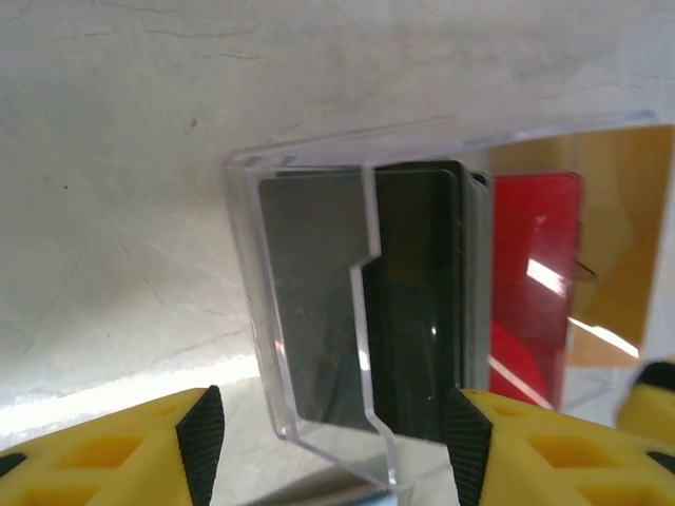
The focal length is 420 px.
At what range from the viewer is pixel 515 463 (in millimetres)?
61

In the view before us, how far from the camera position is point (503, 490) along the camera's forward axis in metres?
0.065

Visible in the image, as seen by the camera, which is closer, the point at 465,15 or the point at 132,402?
the point at 132,402

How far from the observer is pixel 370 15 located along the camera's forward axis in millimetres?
136

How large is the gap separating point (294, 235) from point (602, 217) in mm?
101

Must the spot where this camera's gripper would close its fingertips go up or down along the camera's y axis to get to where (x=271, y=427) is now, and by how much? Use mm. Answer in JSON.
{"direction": "down", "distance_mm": 29}

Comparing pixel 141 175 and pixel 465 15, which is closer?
pixel 141 175

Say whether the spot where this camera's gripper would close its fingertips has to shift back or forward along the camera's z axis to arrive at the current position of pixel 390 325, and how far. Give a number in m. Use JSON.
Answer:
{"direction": "forward", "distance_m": 0.026}

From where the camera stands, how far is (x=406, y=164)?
0.346 feet

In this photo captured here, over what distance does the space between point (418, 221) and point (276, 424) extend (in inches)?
3.76

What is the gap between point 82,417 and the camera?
0.116 m

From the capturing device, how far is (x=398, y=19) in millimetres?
142

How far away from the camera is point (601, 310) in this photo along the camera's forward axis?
144 millimetres

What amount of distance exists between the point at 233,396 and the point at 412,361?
0.063 meters

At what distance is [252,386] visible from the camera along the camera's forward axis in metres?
0.144

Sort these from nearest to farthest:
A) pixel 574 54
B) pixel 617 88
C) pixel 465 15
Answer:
pixel 465 15, pixel 574 54, pixel 617 88

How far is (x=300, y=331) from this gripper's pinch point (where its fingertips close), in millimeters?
48

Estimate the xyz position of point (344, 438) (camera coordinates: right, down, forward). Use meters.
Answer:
(0.005, 0.078, 0.175)

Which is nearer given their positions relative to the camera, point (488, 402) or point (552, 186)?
point (488, 402)

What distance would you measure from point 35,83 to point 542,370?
164 millimetres

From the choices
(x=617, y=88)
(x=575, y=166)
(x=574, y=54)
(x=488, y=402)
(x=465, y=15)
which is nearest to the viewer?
(x=488, y=402)

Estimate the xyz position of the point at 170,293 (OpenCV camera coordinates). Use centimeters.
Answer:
(-4.7, 1.1, 12.1)

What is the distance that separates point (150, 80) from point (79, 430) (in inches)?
3.27

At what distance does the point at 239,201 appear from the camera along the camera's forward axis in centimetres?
12.6

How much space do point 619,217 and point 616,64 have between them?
5.70 inches

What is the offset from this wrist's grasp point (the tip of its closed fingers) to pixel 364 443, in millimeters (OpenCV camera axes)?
(14, 49, 90)

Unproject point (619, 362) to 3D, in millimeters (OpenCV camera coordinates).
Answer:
(104, 39, 148)
